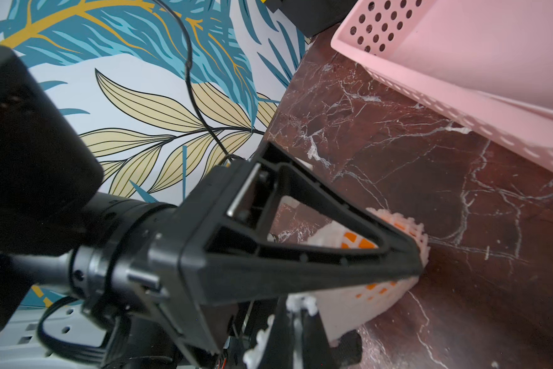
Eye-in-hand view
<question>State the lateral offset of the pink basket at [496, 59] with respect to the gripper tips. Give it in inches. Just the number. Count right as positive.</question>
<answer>7.0</answer>
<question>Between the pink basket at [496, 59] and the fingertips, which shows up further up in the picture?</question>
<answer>the pink basket at [496, 59]</answer>
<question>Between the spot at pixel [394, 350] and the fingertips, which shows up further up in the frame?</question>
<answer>the fingertips</answer>
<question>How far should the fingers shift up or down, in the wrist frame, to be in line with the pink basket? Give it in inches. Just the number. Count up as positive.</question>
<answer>3.6</answer>
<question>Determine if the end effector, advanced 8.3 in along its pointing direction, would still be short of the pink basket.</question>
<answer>no</answer>
